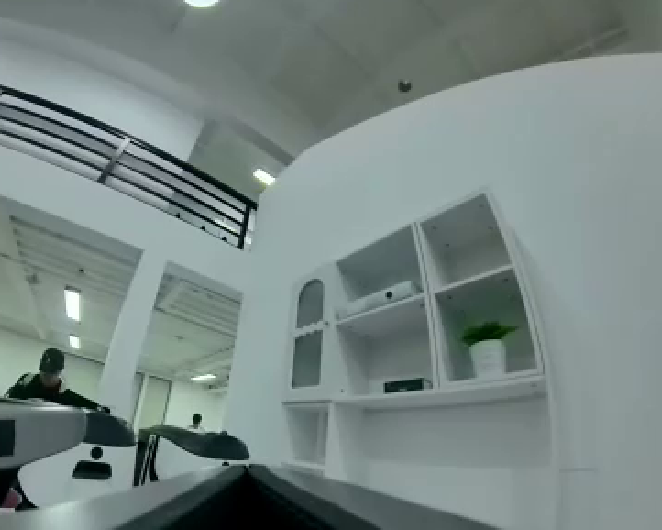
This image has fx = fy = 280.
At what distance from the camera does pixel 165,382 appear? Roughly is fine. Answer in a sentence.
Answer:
The camera is separated from pixel 165,382 by 4.7 m.
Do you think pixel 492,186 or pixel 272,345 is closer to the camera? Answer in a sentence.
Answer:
Of pixel 272,345 and pixel 492,186, the one nearer the lens is pixel 492,186.
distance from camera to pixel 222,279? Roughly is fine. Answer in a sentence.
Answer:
The estimated depth of pixel 222,279 from the camera is 2.4 m.
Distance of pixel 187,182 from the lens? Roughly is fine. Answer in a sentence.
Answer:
The estimated depth of pixel 187,182 from the camera is 2.7 m.
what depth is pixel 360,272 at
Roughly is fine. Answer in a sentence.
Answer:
Looking through the camera, pixel 360,272 is about 1.3 m away.
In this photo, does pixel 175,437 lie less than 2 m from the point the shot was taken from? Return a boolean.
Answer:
True
